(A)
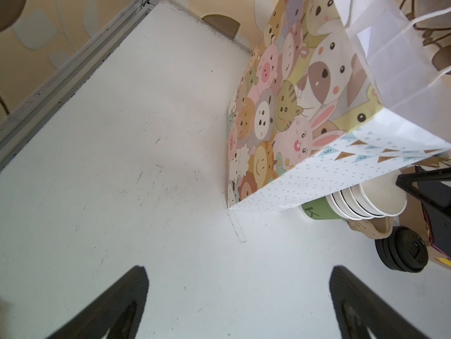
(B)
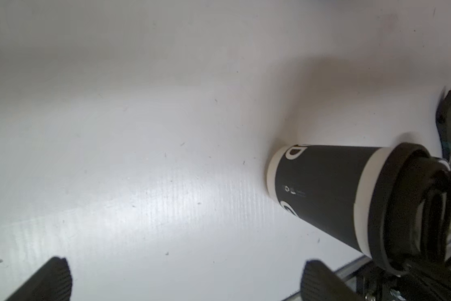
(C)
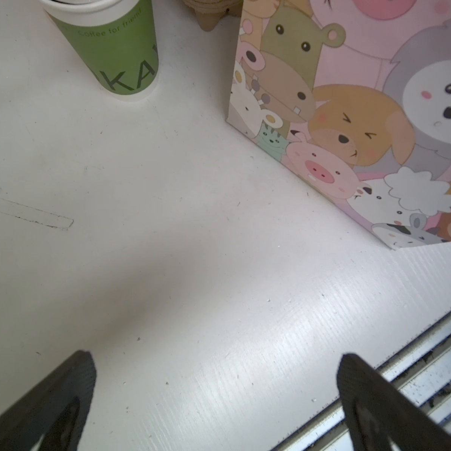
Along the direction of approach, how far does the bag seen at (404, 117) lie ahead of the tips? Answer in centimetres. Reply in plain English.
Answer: 8.4 centimeters from the fingertips.
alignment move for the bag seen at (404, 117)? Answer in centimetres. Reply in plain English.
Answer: 10.4 centimeters to the right and 7.6 centimeters up should do it.
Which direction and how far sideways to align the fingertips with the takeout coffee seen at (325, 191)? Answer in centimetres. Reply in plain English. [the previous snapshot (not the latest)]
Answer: Approximately 11.2 centimeters to the right.
